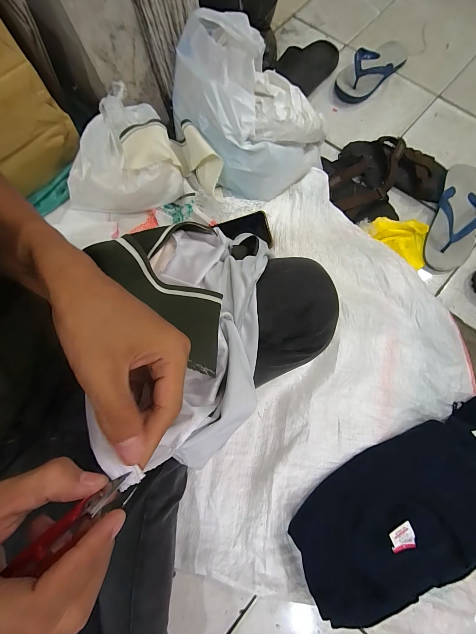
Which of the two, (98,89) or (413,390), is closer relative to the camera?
(413,390)

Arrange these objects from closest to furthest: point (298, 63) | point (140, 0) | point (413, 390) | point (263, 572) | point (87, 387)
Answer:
point (87, 387) < point (263, 572) < point (413, 390) < point (140, 0) < point (298, 63)

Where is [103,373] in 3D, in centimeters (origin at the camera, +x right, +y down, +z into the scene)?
(-8.0, 3.5, 16.0)

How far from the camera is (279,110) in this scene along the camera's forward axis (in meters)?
0.462

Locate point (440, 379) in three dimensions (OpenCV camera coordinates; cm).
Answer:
(35.2, 11.1, 44.0)

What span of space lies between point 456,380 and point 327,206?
40.8 cm

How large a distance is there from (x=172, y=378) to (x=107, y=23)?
611 mm

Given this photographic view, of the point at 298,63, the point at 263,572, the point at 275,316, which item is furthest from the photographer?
the point at 298,63

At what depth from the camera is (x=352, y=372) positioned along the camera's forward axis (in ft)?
1.415

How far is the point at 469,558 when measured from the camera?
1.008ft

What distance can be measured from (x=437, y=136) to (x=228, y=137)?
1.839 feet

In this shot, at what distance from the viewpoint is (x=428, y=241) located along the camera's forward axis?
1.951 feet

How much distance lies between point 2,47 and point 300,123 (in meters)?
0.455

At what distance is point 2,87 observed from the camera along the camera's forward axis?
1.460 ft

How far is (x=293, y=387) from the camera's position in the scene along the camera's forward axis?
445 millimetres

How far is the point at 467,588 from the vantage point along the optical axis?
33.9 cm

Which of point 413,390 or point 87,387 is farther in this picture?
point 413,390

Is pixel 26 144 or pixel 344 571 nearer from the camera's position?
pixel 344 571

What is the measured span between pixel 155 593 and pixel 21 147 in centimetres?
71.8

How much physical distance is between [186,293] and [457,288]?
60.7 cm

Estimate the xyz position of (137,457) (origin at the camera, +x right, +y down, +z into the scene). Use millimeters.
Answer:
(-61, 87, 161)

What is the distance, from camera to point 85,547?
0.431 feet

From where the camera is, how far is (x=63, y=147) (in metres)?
0.560
